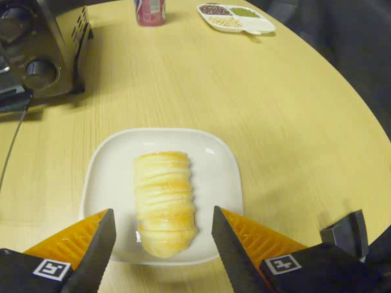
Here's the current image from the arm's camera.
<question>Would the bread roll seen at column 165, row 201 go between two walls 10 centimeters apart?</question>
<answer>yep</answer>
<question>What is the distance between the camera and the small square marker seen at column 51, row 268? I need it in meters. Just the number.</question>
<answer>0.059</answer>
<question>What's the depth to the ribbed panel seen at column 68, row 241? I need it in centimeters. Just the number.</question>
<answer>9.3</answer>
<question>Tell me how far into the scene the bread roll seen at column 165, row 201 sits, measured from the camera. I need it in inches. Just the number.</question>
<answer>6.4</answer>
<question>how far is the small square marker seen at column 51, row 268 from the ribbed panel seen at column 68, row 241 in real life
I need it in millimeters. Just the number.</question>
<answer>35</answer>
